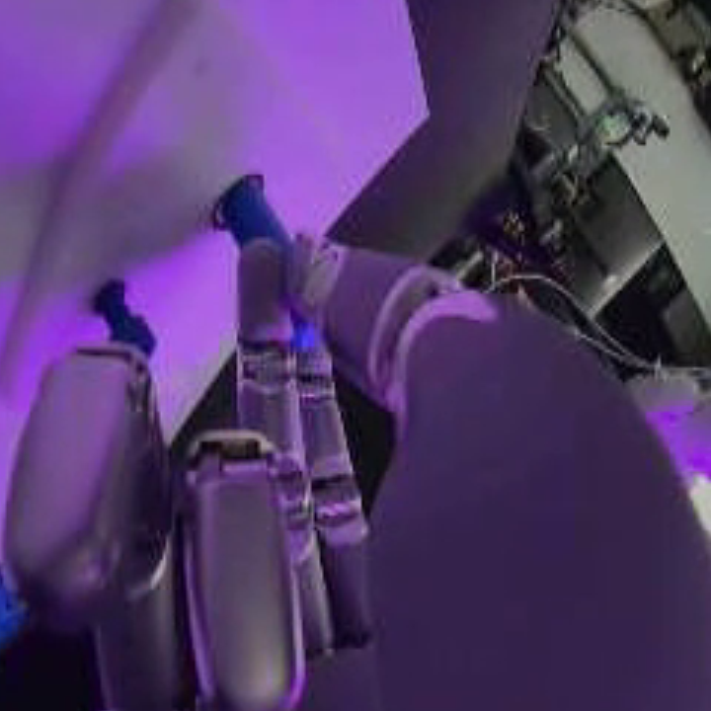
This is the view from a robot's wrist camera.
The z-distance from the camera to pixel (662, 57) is 169cm.
